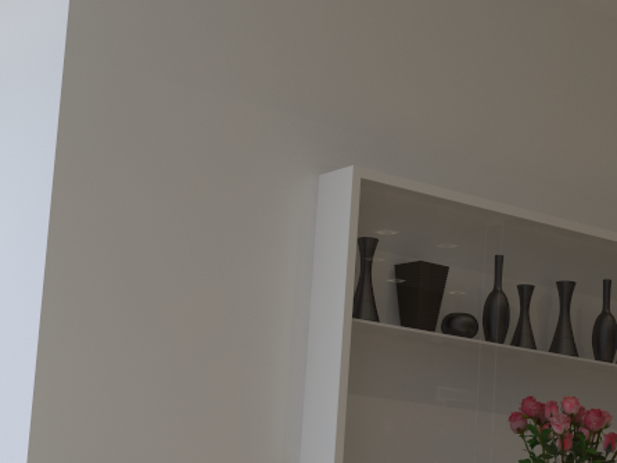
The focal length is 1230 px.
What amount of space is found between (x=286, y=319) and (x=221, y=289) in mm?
246

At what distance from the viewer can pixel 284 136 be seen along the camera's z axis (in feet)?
12.5

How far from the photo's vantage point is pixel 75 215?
3353mm

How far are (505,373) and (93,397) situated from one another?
4.60 feet

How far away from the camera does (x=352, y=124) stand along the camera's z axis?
13.1 ft

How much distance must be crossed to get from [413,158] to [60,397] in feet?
4.91

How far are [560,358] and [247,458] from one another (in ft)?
3.92

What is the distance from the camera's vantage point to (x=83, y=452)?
129 inches

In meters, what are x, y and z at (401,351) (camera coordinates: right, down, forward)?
(0.28, 0.37, 3.76)

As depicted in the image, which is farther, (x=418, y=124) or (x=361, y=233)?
(x=418, y=124)

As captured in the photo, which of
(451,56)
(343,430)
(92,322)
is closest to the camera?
(92,322)

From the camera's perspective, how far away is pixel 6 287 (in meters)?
3.48

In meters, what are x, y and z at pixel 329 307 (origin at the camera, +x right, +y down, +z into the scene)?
(0.06, 0.23, 3.71)

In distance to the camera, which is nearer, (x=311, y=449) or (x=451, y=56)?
(x=311, y=449)

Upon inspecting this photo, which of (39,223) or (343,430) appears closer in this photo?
(39,223)

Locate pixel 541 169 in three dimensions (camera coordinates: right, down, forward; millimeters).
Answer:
(814, -211, 4469)

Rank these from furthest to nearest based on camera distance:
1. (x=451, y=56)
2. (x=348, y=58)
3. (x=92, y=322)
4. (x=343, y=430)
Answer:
(x=451, y=56)
(x=348, y=58)
(x=343, y=430)
(x=92, y=322)

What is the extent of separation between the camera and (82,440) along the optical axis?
327cm

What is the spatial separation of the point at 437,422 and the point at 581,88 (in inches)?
59.2

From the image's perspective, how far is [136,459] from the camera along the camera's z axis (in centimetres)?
336

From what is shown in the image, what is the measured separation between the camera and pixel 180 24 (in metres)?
3.65

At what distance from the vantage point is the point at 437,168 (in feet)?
13.7

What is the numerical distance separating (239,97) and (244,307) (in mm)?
629
